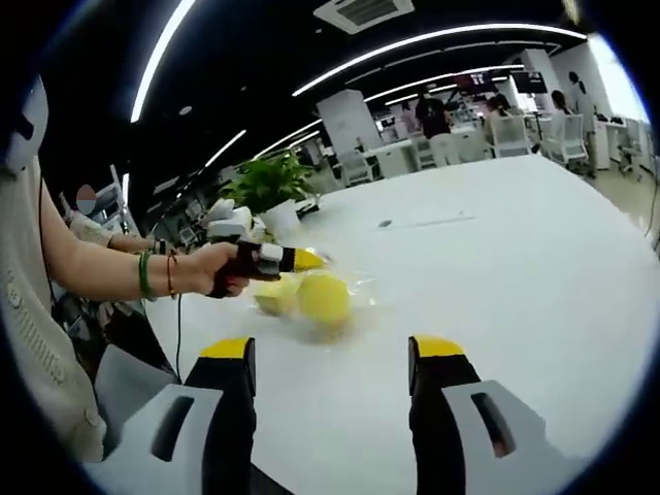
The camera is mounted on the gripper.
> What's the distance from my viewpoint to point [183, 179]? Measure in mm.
4988
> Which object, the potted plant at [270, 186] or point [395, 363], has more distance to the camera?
potted plant at [270, 186]
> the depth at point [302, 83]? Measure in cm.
358.3
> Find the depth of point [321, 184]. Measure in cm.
486.8
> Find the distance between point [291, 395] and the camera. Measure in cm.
23.2
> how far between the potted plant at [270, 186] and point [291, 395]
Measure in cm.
71.8
